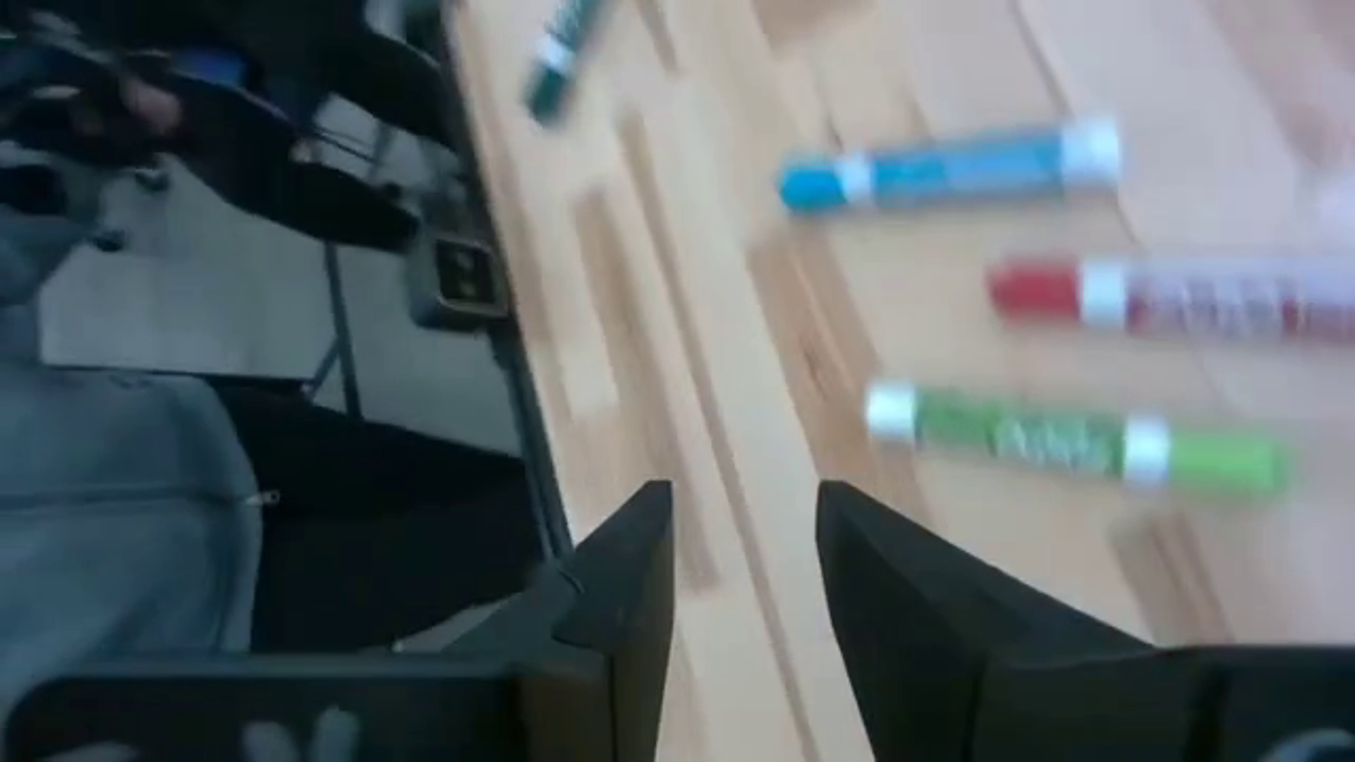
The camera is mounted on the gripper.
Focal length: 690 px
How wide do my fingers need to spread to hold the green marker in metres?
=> 0.020 metres
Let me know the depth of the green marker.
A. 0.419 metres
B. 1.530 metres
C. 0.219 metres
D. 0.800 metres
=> C
